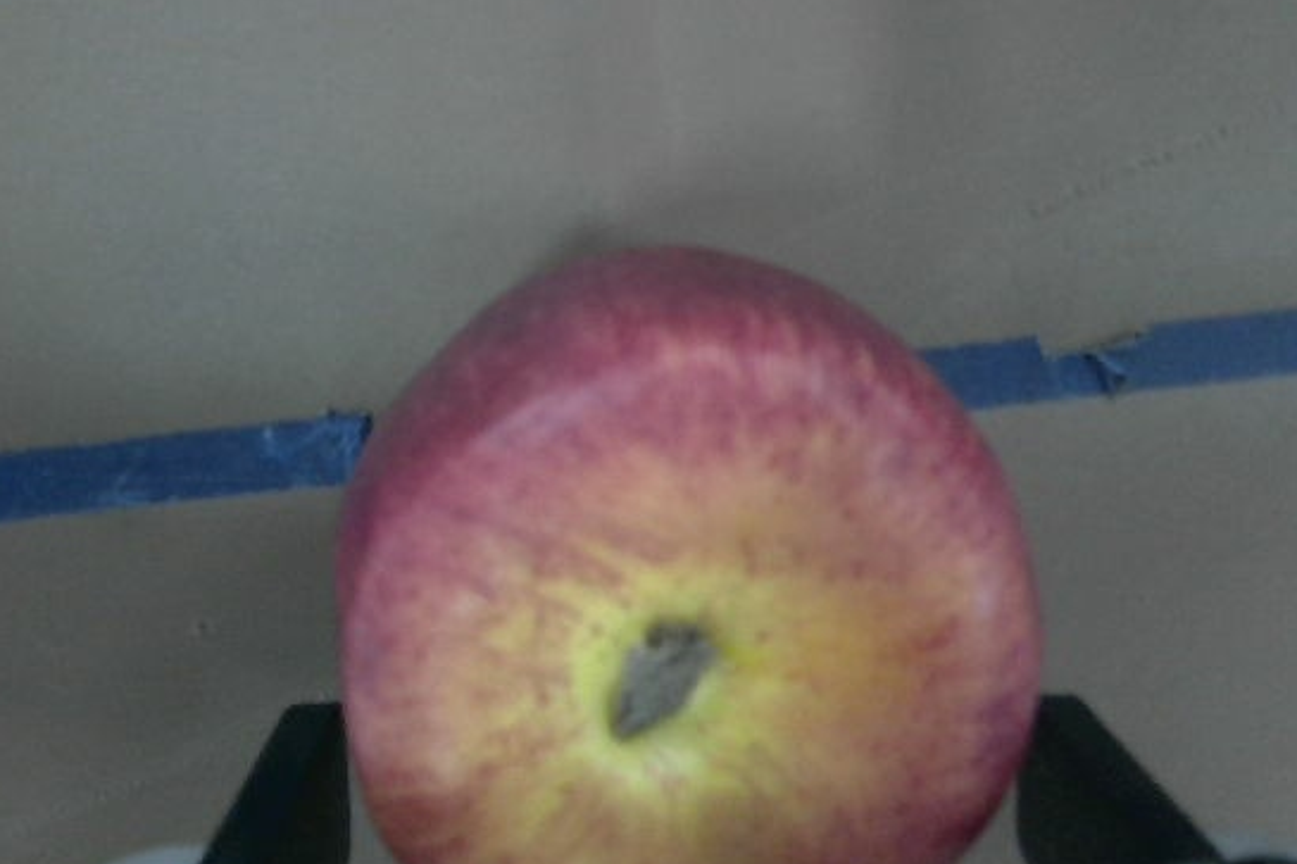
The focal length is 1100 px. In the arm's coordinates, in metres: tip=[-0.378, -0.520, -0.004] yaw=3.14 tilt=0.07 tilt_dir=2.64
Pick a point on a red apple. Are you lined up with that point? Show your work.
Red apple: at (691, 608)
Spot straight below the gripper: (671, 707)
Offset right in the image: about -0.005 m
Offset up in the image: about 0.038 m
Image right, in the arm's axes = (cos(yaw), sin(yaw)) = (cos(3.14), sin(3.14)) = (-1.000, 0.002)
Image up, in the arm's axes = (-sin(yaw), cos(yaw)) = (-0.002, -1.000)
Move = offset right * image right + offset up * image up = -0.005 * (-1.000, 0.002) + 0.038 * (-0.002, -1.000) = (0.005, -0.038) m
New position = tip + move = (-0.378, -0.520) + (0.005, -0.038) = (-0.373, -0.558) m
Distance to move = sqrt(0.005^2 + (-0.038)^2) = 0.038 m
Lined up (within 0.02 m)? 0.038 >= 0.02, so no
